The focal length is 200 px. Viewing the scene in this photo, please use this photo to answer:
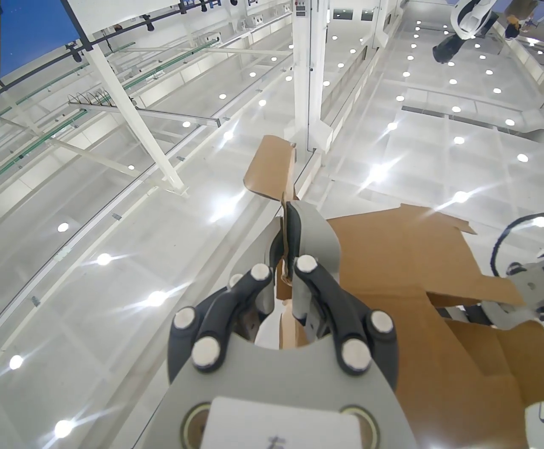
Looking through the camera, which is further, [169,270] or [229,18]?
[229,18]

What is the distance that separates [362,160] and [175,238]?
181.49 inches

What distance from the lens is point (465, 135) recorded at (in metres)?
4.495

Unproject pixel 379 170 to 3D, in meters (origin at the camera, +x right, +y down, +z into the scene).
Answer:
(2.422, -1.011, 4.775)

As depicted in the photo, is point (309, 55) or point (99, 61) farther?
point (309, 55)

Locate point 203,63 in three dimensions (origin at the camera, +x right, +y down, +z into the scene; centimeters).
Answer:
(-205.6, -422.3, 555.8)

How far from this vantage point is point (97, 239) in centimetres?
353.3

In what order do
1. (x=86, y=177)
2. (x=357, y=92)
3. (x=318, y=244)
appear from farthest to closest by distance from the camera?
(x=357, y=92) → (x=86, y=177) → (x=318, y=244)

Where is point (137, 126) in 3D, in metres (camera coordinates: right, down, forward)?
(-2.230, -1.404, 3.146)

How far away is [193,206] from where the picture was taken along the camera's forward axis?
14.165 feet

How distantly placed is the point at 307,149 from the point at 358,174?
1572mm

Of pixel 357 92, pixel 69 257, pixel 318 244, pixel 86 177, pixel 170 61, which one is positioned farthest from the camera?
pixel 357 92

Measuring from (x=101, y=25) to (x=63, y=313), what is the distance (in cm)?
417.5

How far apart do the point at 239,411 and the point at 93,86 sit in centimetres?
602.1

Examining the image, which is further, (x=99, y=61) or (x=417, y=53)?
(x=417, y=53)

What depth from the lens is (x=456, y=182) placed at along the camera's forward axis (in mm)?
4086

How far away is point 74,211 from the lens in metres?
3.664

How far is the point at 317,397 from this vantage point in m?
0.050

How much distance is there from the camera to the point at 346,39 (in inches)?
260.82

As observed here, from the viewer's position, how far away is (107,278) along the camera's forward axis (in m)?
3.407

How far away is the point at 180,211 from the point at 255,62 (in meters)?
5.254

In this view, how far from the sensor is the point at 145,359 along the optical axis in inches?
120.69

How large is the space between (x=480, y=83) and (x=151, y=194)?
853.0 centimetres
